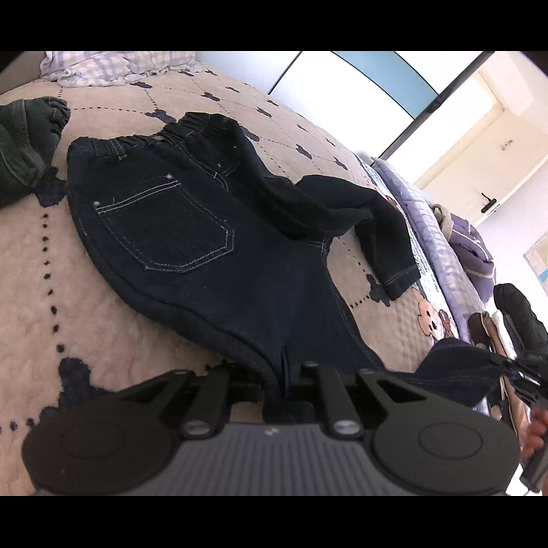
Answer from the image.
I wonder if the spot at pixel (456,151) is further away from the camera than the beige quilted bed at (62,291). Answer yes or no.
yes
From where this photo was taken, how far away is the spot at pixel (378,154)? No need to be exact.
150 cm
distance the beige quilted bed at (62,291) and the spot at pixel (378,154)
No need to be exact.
189 cm
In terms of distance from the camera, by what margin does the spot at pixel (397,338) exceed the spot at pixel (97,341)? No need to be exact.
21 cm
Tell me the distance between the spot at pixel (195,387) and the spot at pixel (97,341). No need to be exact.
10 cm
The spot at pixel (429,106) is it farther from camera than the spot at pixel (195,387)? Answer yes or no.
yes
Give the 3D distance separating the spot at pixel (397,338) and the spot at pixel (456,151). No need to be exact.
266 cm
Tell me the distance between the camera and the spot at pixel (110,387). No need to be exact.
13 cm
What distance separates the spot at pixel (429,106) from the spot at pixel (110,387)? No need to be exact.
202 cm
